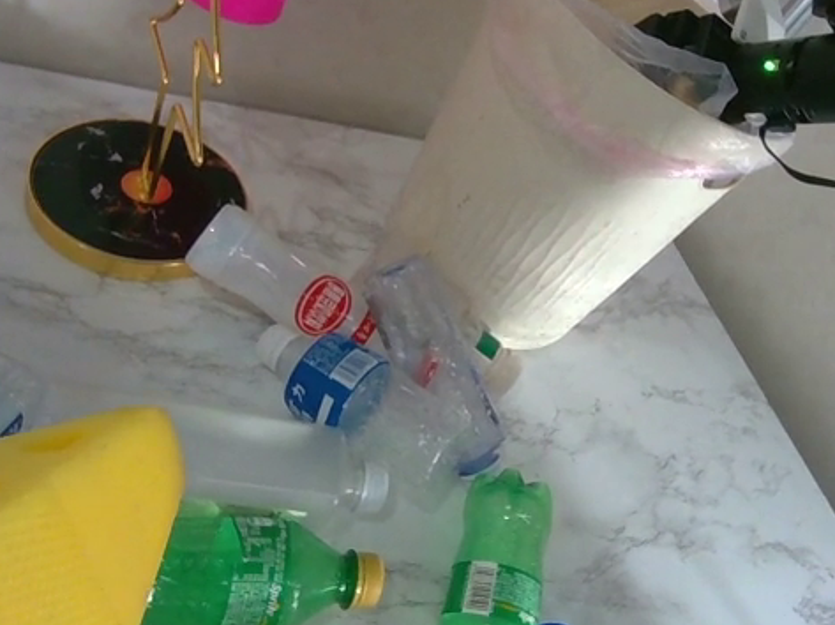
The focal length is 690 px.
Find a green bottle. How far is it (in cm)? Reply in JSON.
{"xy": [488, 622], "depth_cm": 41.2}
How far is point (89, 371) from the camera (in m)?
0.441
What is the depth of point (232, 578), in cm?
35.2
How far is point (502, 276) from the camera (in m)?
0.574
